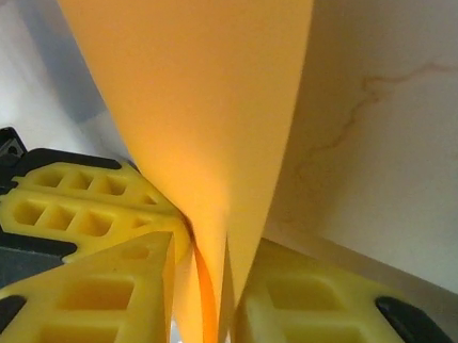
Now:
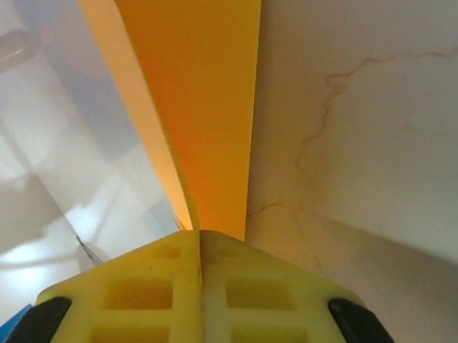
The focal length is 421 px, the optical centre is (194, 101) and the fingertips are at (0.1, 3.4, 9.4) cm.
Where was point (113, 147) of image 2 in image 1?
[79, 111]
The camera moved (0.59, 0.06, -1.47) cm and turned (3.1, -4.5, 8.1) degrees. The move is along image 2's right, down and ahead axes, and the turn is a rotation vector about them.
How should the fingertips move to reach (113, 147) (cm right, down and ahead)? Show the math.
In image 1: (79, 111)
Lens distortion: small
With the camera's turn undone = (79, 111) rotated by (-3.1, 4.5, -8.1) degrees = (117, 147)
Disparity in x = 117 - 113 = 4 px, too small to triangulate
Depth ≈ 22.2 cm
Right of the camera = (x - centre x) * depth / focal length = (113 - 194) * 22.2 / 421 = -4.3 cm
Down from the camera = (y - centre y) * depth / focal length = (147 - 101) * 22.2 / 421 = 2.4 cm
Offset = (right, down, depth) - fingertips = (-4.3, 2.4, 22.2) - (0.1, 3.4, 9.4) = (-4.4, -1.0, 12.8) cm
Is that point where the fingertips would close? no
